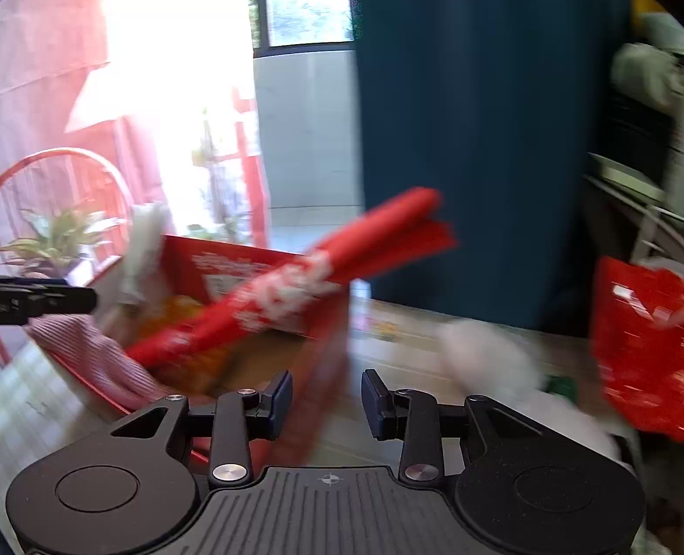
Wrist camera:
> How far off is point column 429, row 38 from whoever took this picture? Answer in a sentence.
The range from the camera to point column 429, row 38 is 273 mm.
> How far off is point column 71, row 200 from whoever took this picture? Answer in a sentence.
The range from the camera to point column 71, row 200 is 468 mm.
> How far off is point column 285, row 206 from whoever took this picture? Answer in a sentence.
The range from the camera to point column 285, row 206 is 2163 mm.
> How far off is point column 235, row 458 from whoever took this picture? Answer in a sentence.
The range from the camera to point column 235, row 458 is 58 mm.
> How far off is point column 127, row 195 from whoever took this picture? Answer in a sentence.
The range from the camera to point column 127, row 195 is 606 mm.
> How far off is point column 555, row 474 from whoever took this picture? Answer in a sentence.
The range from the camera to point column 555, row 474 is 46 mm.
